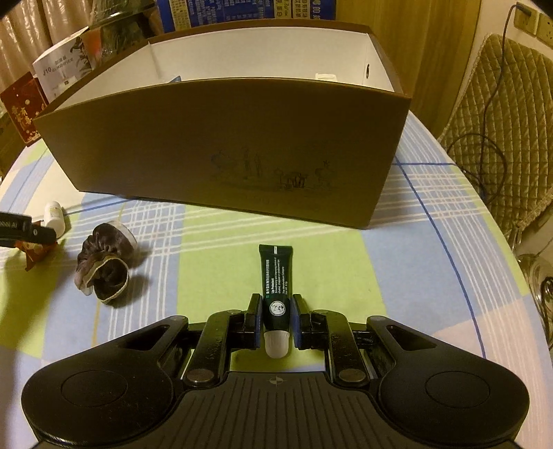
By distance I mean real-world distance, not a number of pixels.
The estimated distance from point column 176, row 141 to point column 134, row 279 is 11.4 cm.
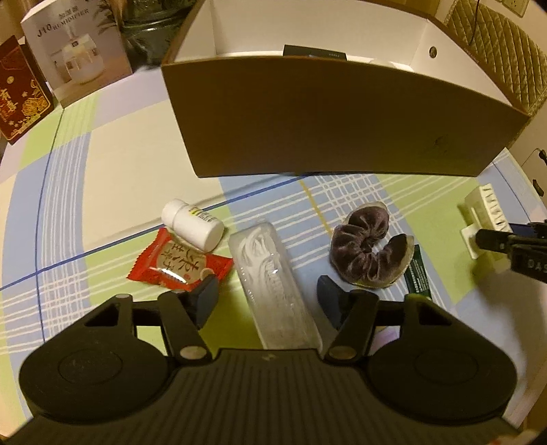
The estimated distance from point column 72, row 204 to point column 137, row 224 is 9.3 cm.
